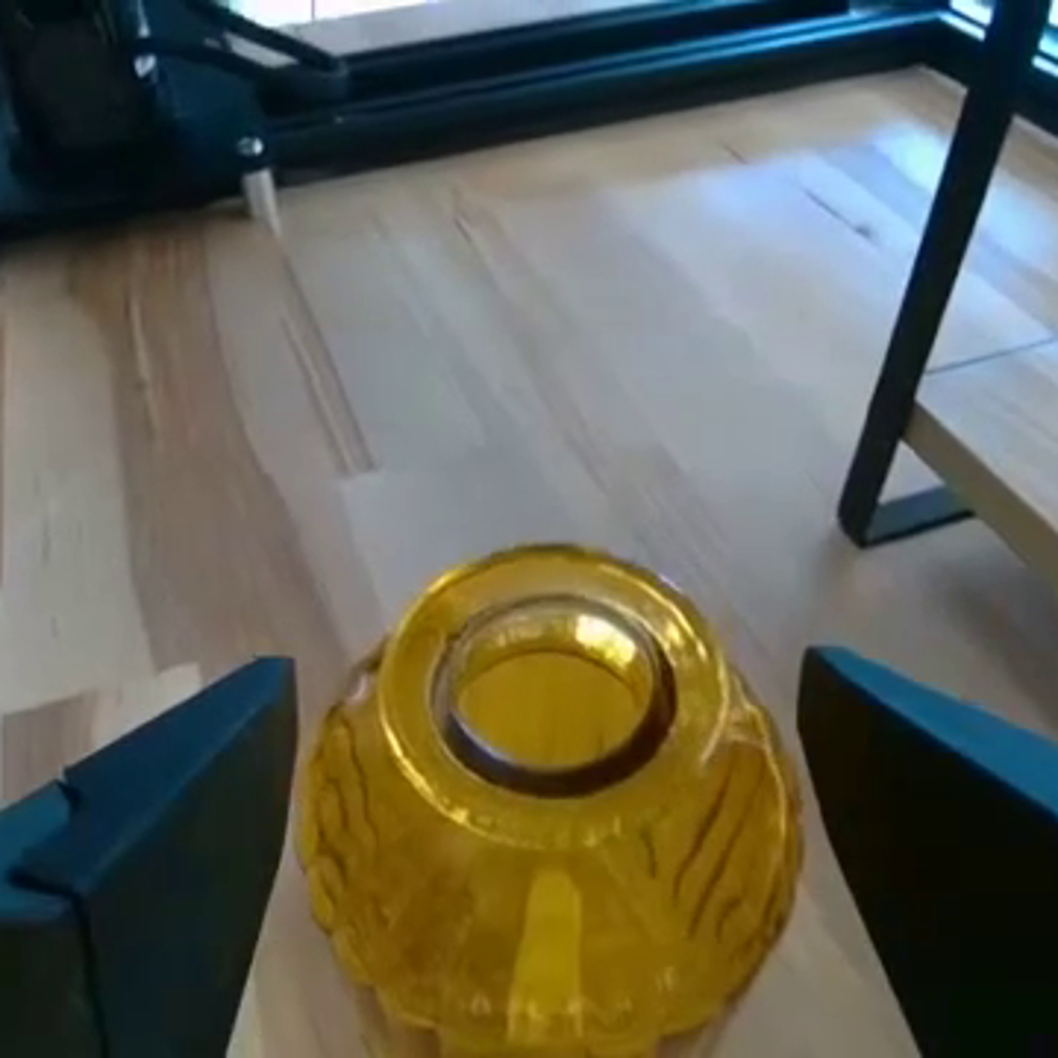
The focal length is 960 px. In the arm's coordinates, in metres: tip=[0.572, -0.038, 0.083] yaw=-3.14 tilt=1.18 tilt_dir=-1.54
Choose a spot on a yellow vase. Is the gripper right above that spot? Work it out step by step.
Yellow vase: at (553, 786)
Spot straight below the gripper: (555, 691)
Gap right in the image: about -0.002 m
Gap up in the image: about -0.017 m
Image right, in the arm's axes = (cos(yaw), sin(yaw)) = (cos(-3.14), sin(-3.14)) = (-1.000, -0.002)
Image up, in the arm's axes = (-sin(yaw), cos(yaw)) = (0.002, -1.000)
Move = gap right * image right + gap up * image up = -0.002 * (-1.000, -0.002) + (-0.017) * (0.002, -1.000) = (0.002, 0.017) m
Target = tip + move = (0.572, -0.038) + (0.002, 0.017) = (0.574, -0.021) m
Length of the move = sqrt(0.002^2 + 0.017^2) = 0.017 m
Lined up (within 0.02 m)? 0.017 < 0.02, so yes
